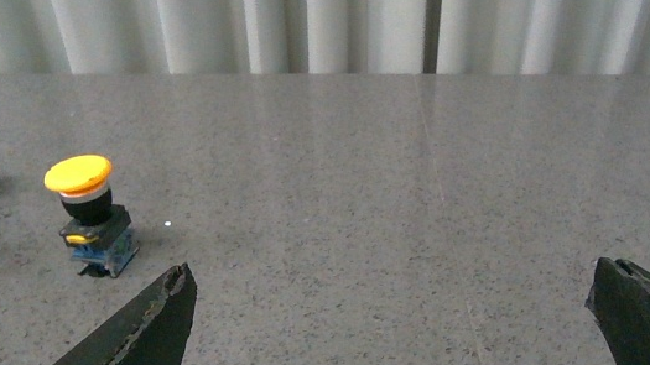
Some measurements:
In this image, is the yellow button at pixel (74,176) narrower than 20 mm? no
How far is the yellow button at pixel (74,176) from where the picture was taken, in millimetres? 301 mm
